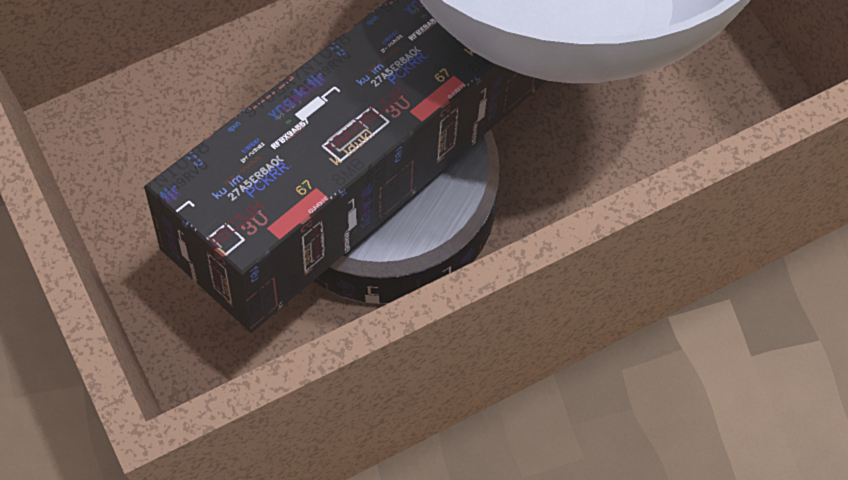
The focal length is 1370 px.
<question>Tell me whether point 619,448 is closer to the camera than point 190,469. Yes or no?</question>
<answer>No</answer>
<question>Tell me whether point 281,192 is closer to the camera than point 280,75. Yes or no?</question>
<answer>Yes</answer>
<question>How far does point 749,404 lie from the point of view of this shot? Don't use digits.</question>
<answer>Forty-nine centimetres</answer>
